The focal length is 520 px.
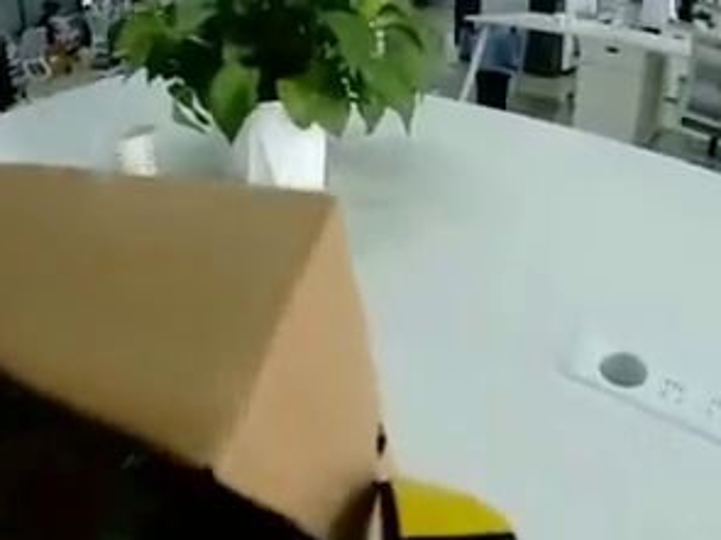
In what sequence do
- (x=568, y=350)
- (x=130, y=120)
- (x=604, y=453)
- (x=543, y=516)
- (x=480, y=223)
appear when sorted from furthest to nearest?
(x=130, y=120) → (x=480, y=223) → (x=568, y=350) → (x=604, y=453) → (x=543, y=516)

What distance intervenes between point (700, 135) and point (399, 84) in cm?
265.3

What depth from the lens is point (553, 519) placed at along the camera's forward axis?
0.26 m

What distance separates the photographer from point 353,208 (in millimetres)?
595

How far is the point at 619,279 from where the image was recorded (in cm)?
46.1

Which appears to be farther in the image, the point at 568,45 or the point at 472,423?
the point at 568,45

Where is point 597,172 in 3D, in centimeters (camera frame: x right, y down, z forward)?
(34.8, -13.9, 68.8)

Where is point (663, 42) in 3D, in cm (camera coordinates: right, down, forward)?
(183.0, -132.5, 247.3)

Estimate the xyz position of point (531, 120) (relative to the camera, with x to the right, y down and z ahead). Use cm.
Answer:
(32.3, -27.6, 89.9)

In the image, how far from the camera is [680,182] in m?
0.66

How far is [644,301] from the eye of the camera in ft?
1.41

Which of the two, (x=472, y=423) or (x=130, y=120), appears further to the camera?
(x=130, y=120)

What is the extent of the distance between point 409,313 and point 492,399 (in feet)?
0.37

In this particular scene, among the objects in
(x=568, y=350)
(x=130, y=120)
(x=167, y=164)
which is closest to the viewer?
(x=568, y=350)

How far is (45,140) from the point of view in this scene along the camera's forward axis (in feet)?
3.04

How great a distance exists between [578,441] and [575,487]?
39mm

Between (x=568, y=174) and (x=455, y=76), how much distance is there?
3779 mm

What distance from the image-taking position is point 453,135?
81.7 cm

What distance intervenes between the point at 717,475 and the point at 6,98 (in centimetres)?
274.4

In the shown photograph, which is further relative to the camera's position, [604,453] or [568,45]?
[568,45]

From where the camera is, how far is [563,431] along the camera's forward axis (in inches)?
12.46

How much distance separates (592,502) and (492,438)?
0.08 m

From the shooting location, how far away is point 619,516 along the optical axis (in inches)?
10.07
